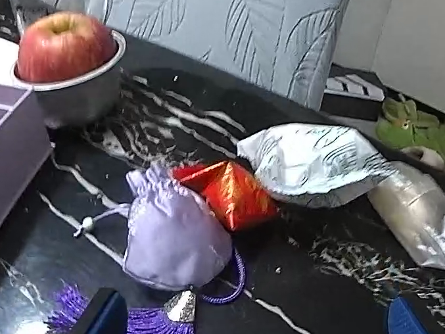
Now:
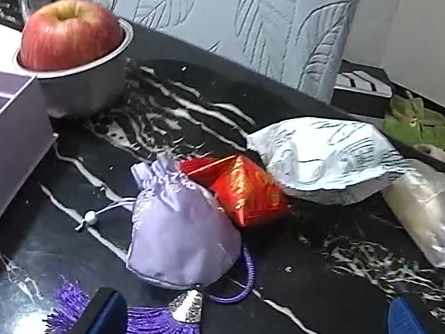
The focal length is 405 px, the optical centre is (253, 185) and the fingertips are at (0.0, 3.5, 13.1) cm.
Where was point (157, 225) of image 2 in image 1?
[151, 231]
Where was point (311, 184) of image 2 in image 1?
[297, 188]
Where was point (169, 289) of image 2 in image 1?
[164, 290]
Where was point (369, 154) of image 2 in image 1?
[353, 158]
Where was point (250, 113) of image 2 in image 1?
[240, 120]
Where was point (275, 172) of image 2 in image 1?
[262, 178]
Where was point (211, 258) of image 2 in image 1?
[203, 261]
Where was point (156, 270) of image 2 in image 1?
[151, 272]
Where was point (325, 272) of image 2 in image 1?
[313, 273]
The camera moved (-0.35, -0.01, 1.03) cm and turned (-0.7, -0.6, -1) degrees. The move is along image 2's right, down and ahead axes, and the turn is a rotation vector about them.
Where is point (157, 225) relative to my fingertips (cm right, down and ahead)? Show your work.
Match in image 1: (151, 231)
Lens distortion: small
Without the rotation = (151, 231) rotated by (0.7, 0.6, 1) degrees = (155, 224)
Disparity in x = 155 - 157 = -2 px, too small to triangulate
Depth by eye ≈ 19.4 cm
Right of the camera = (x - centre x) * depth / focal length = (157 - 253) * 19.4 / 405 = -4.6 cm
Down from the camera = (y - centre y) * depth / focal length = (225 - 185) * 19.4 / 405 = 1.9 cm
Offset = (right, down, depth) - fingertips = (-4.6, 1.9, 19.4) - (0.0, 3.5, 13.1) = (-4.6, -1.6, 6.3) cm
Between the fingers? no
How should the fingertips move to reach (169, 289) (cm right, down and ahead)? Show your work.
Match in image 1: (164, 290)
Lens distortion: small
Without the rotation = (164, 290) rotated by (0.7, 0.6, 1) degrees = (167, 283)
Disparity in y = 283 - 289 = -6 px, too small to triangulate
Depth by eye ≈ 21.2 cm
Right of the camera ≈ -4.6 cm
Down from the camera ≈ 5.7 cm
Offset = (right, down, depth) - fingertips = (-4.6, 5.7, 21.2) - (0.0, 3.5, 13.1) = (-4.6, 2.2, 8.1) cm
Between the fingers? no
